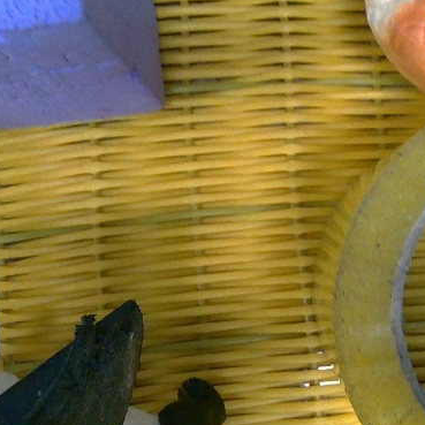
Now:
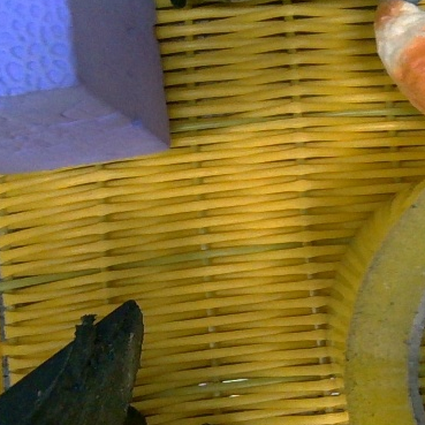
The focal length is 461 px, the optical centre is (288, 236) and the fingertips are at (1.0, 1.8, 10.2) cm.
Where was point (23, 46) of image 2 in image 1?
out of view
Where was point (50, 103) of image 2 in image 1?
[55, 40]
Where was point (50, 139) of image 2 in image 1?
[48, 88]
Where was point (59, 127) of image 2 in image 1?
[59, 72]
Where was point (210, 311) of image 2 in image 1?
[199, 269]
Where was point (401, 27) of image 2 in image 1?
out of view
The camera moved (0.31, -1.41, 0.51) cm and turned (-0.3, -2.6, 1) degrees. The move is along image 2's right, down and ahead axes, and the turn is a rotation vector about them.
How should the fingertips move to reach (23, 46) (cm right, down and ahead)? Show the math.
Match in image 1: out of view, so can't triangulate
Depth ≈ 9.1 cm
Right of the camera = (x - centre x) · depth / focal length = (23 - 288) · 9.1 / 461 = -5.2 cm
Down from the camera = (y - centre y) · depth / focal length = (46 - 236) · 9.1 / 461 = -3.8 cm
Offset = (right, down, depth) - fingertips = (-5.2, -3.8, 9.1) - (1.0, 1.8, 10.2) = (-6.2, -5.6, -1.1) cm
Between the fingers? no
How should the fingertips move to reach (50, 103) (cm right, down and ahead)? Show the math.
Match in image 1: (55, 40)
Lens distortion: small
Without the rotation = (55, 40) rotated by (0.3, 2.6, -1) degrees = (77, 45)
Disparity in y = 45 - 103 = -58 px
Pixels from centre = 45 - 236 = -191 px
Depth = (focal length · move down - pixels from centre · move ahead) / disparity = (461 · (-1.41) - (-191) · 0.51) / (-58) = (-650.01 - (-97.41)) / (-58) = -552.6 / (-58) = 9.5 cm
Right of the camera = (x - centre x) · depth / focal length = (50 - 288) · 9.5 / 461 = -4.9 cm
Down from the camera = (y - centre y) · depth / focal length = (103 - 236) · 9.5 / 461 = -2.7 cm
Offset = (right, down, depth) - fingertips = (-4.9, -2.7, 9.5) - (1.0, 1.8, 10.2) = (-5.9, -4.5, -0.7) cm
Between the fingers? no
